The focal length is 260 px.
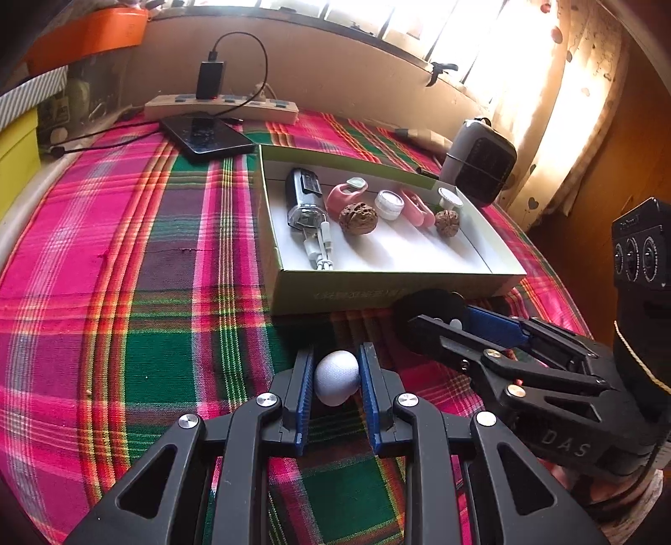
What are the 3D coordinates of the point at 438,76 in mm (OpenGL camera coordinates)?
(264, 534, -459)

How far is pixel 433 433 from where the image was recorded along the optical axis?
0.06m

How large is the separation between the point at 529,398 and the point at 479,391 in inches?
1.19

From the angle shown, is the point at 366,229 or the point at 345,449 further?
the point at 366,229

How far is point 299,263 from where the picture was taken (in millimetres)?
163

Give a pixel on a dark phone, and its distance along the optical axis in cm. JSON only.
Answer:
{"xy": [208, 134], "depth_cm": 23.4}

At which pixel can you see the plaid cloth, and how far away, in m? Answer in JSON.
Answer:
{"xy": [126, 294], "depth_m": 0.110}

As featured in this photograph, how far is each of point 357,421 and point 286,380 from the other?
48mm

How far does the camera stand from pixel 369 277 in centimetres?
12.9

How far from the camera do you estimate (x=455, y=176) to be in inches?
13.06

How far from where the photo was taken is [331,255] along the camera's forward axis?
165 mm

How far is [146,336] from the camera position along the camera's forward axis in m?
0.10

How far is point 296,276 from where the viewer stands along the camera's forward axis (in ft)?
0.37

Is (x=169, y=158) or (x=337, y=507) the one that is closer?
(x=337, y=507)

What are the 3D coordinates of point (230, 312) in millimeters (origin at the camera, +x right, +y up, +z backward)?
(-55, -14, -128)

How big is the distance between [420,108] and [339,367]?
0.68 metres

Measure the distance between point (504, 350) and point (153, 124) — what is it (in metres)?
0.45

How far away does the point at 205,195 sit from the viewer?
0.589 feet

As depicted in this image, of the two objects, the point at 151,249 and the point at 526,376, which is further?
the point at 151,249
